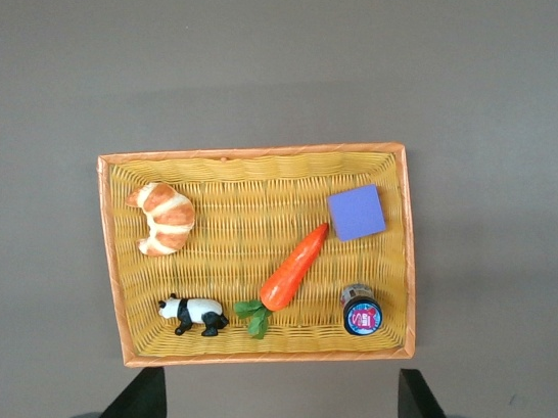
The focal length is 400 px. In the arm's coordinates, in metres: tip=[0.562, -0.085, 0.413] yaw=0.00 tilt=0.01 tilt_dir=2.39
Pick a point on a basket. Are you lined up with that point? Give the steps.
Basket: at (259, 197)
Spot straight below the gripper: (302, 265)
Offset right in the image ~ -0.059 m
Offset up in the image ~ 0.095 m
Image right, in the arm's axes = (cos(yaw), sin(yaw)) = (cos(0.00), sin(0.00)) = (1.000, 0.000)
Image up, in the arm's axes = (-sin(yaw), cos(yaw)) = (0.000, 1.000)
Move = offset right * image right + offset up * image up = -0.059 * (1.000, 0.000) + 0.095 * (0.000, 1.000) = (-0.059, 0.095) m
New position = tip + move = (0.562, -0.085) + (-0.059, 0.095) = (0.503, 0.010) m
Length of the move = sqrt((-0.059)**2 + 0.095**2) = 0.112 m
Lined up (within 0.02 m)? 0.112 >= 0.02, so no
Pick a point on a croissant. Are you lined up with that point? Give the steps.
Croissant: at (168, 210)
Spot straight below the gripper: (302, 265)
Offset right in the image ~ -0.173 m
Offset up in the image ~ 0.080 m
Image right, in the arm's axes = (cos(yaw), sin(yaw)) = (cos(0.00), sin(0.00)) = (1.000, 0.000)
Image up, in the arm's axes = (-sin(yaw), cos(yaw)) = (0.000, 1.000)
Move = offset right * image right + offset up * image up = -0.173 * (1.000, 0.000) + 0.080 * (0.000, 1.000) = (-0.173, 0.080) m
New position = tip + move = (0.562, -0.085) + (-0.173, 0.080) = (0.389, -0.005) m
Length of the move = sqrt((-0.173)**2 + 0.080**2) = 0.191 m
Lined up (within 0.02 m)? 0.191 >= 0.02, so no
